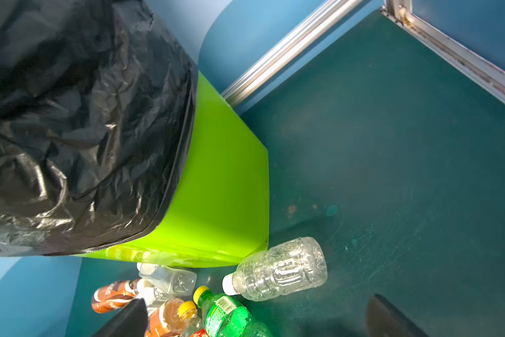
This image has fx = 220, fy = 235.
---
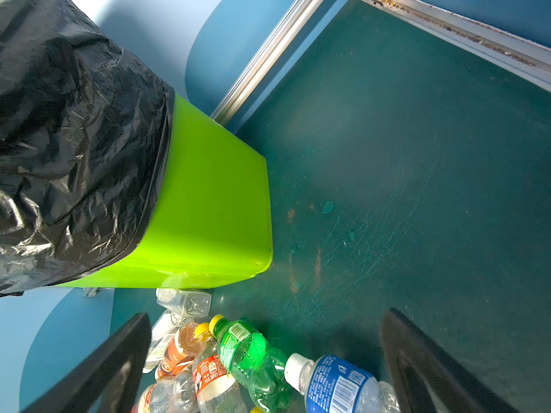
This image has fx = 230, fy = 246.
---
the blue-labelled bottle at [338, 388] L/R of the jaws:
Right.
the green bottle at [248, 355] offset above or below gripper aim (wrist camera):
23.0 centimetres down.
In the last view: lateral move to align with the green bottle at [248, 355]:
1.1 centimetres to the left.
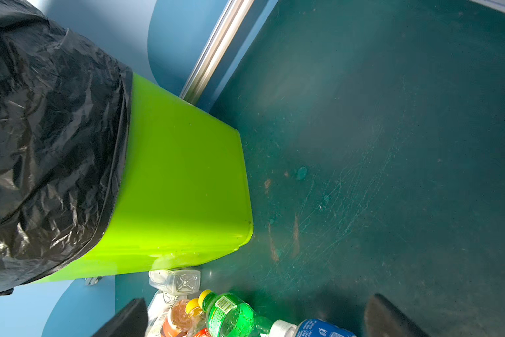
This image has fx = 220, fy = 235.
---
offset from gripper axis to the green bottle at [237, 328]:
1.5 centimetres to the left, 20.7 centimetres down.
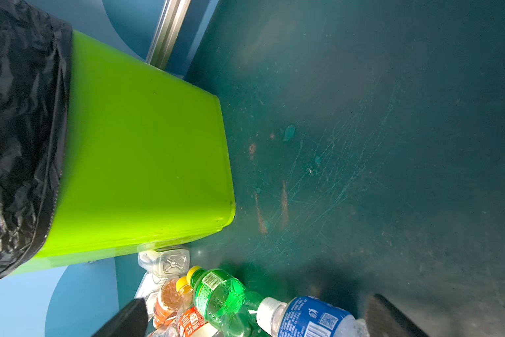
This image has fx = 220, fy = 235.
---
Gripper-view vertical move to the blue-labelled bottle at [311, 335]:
Down.
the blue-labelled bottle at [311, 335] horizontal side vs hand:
Right.
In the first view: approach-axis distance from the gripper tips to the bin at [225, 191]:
22.1 centimetres.
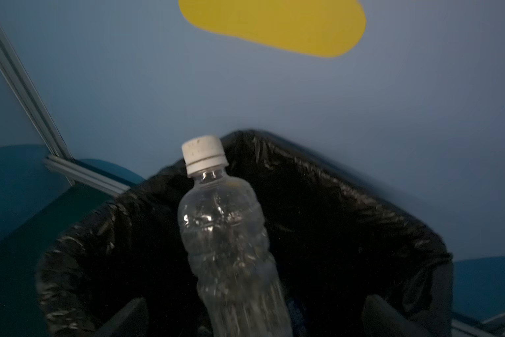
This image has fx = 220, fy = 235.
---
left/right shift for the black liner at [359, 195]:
14.4 centimetres to the right.
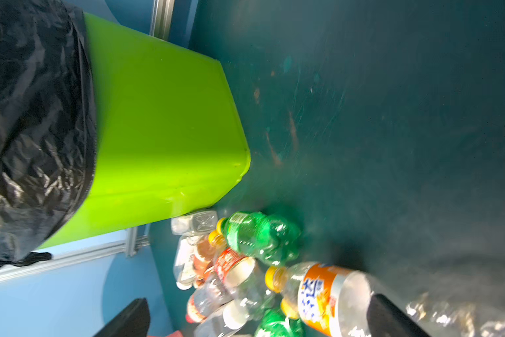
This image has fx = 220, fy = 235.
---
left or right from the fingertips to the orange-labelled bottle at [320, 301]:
Right.
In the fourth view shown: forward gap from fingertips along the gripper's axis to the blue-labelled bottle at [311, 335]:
4.6 centimetres.
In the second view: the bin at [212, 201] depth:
34.1 centimetres.
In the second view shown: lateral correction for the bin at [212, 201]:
Left.
